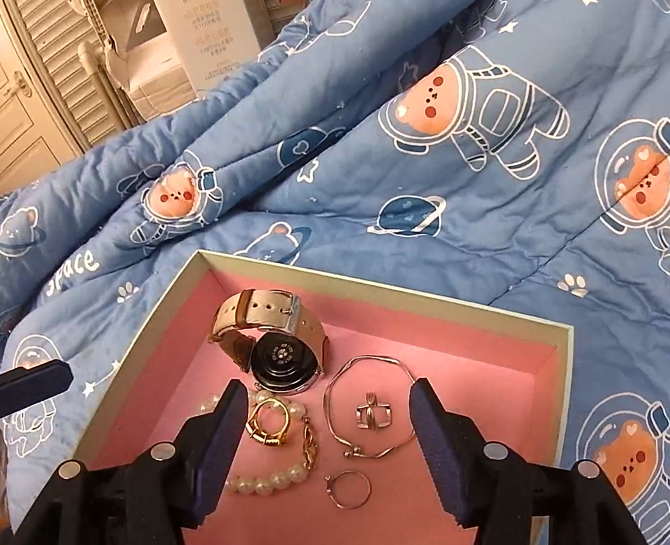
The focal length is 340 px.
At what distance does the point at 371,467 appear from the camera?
13.8 cm

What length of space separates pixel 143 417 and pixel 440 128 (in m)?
0.24

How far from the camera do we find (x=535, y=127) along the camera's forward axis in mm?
154

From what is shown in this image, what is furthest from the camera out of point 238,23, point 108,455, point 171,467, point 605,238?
point 238,23

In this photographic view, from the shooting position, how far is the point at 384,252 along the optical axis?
0.698ft

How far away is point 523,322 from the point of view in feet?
0.40

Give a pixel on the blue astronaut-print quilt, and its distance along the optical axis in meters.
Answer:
[493,133], 0.165 meters

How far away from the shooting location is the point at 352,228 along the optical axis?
0.766 ft

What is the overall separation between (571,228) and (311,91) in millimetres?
186

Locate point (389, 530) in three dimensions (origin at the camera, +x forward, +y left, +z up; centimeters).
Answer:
(11.7, -2.5, -11.3)

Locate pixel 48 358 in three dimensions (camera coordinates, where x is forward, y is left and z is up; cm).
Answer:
(19.2, 22.9, -6.4)

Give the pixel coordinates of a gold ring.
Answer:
(270, 424)

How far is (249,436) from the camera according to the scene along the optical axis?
154 mm

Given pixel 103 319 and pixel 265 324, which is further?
pixel 103 319

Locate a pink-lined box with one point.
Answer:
(410, 538)

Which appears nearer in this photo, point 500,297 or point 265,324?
point 265,324

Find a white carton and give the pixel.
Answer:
[201,12]

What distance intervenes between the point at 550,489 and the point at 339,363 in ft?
0.42

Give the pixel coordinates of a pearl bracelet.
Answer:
[261,484]

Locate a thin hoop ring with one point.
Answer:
(350,489)

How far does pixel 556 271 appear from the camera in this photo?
17.8 cm

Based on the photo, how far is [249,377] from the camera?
0.18 meters

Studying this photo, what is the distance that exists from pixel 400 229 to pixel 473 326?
0.10 meters
